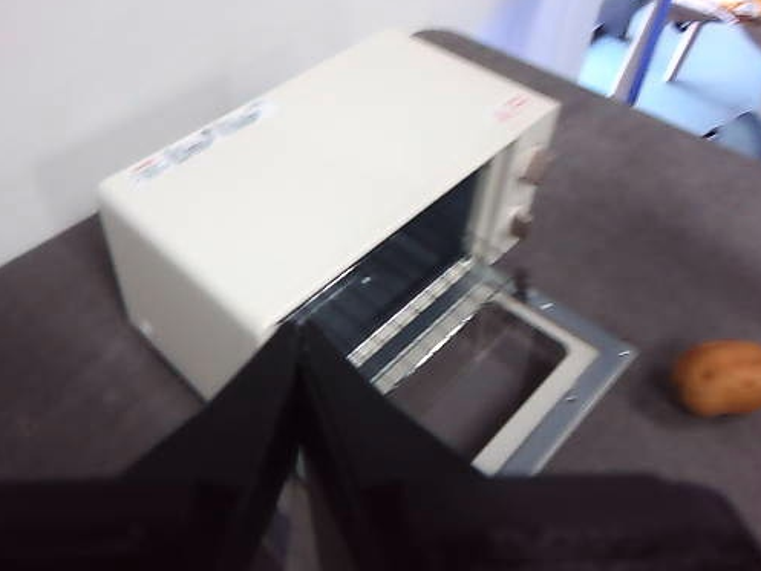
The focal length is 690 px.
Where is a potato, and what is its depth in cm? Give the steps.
Location: (720, 378)
Endpoints: (724, 340), (724, 414)
Apparent span = 414 - 340 = 74 px
True span ≈ 6.2 cm
Depth = focal length · true span / apparent span = 690 · 6.2 / 74 = 57.8 cm
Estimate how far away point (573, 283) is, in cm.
73.5
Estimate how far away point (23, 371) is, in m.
0.671
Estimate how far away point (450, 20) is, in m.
1.185
